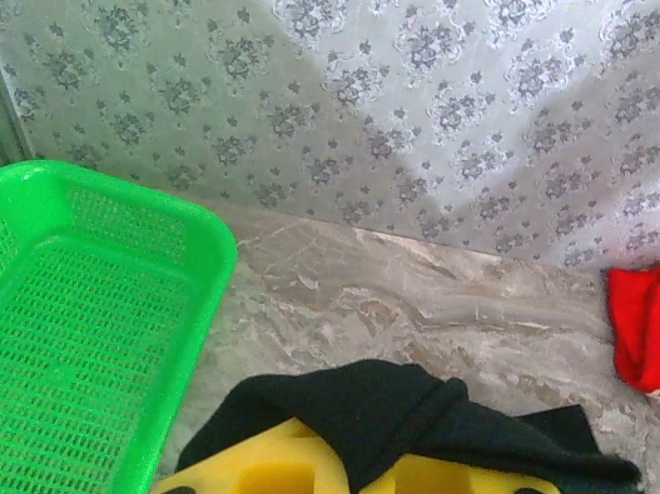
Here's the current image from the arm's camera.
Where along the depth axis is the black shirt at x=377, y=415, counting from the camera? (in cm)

7.4 cm

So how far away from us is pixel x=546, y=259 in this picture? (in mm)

734 mm

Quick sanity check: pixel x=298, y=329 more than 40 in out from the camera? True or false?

False

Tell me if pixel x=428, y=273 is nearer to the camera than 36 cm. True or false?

False

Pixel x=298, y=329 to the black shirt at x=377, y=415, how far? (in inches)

20.7 in

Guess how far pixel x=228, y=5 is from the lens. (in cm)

44.4 cm

